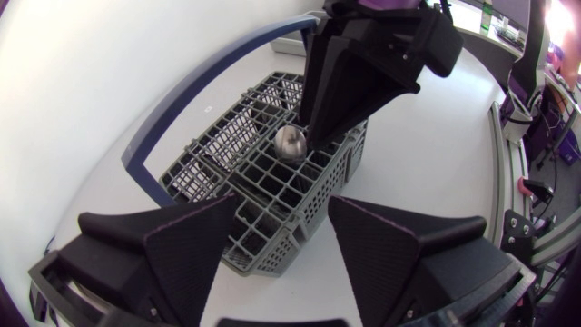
Operator: Depth of the spoon at (290, 141) from the viewer?
Robot: 173 mm.
Operator: Tell me how far into the scene the spot at pixel (359, 61) sits, measured from the camera.
Robot: 100 mm.
Operator: The spot at pixel (182, 20) vs the spot at pixel (309, 163): how much deeper into the scene is the first?
Robot: 363 mm.
Operator: How far back from the lens is the spot at pixel (415, 123)?
Robot: 320 mm.
